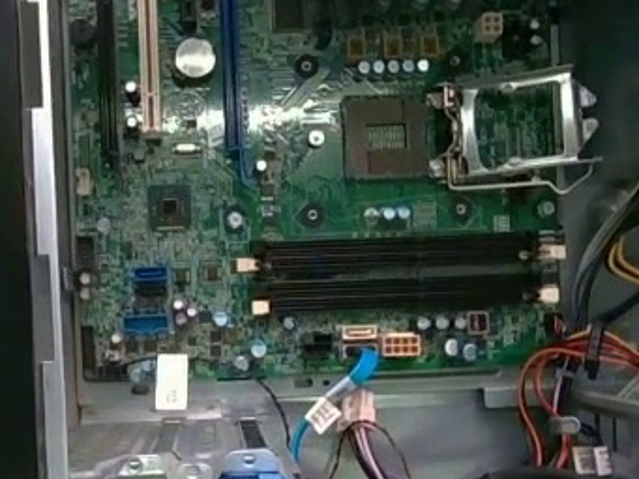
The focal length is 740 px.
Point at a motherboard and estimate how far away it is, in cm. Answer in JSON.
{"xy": [274, 219], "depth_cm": 37.2}
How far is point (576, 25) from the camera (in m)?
0.36
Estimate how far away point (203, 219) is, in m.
0.37
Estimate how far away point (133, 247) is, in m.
0.37
